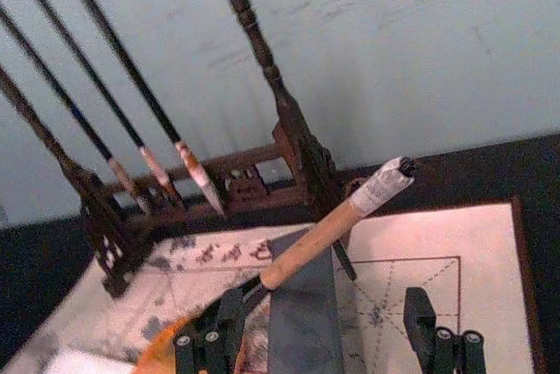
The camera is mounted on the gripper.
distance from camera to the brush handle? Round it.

About 22 cm from the camera.

